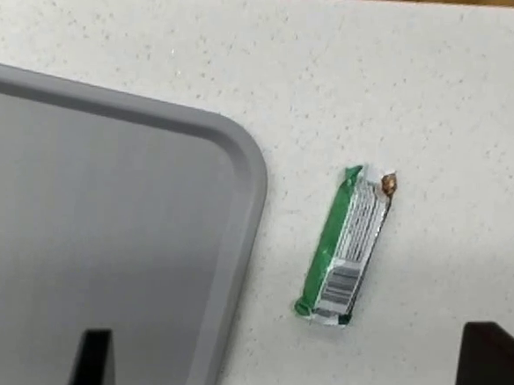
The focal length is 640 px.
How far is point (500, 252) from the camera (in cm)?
55.5
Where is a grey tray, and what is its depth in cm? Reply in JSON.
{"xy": [52, 204], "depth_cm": 49.2}
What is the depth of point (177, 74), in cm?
47.8
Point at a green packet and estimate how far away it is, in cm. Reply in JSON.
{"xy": [361, 201], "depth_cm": 50.2}
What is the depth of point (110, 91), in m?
0.462
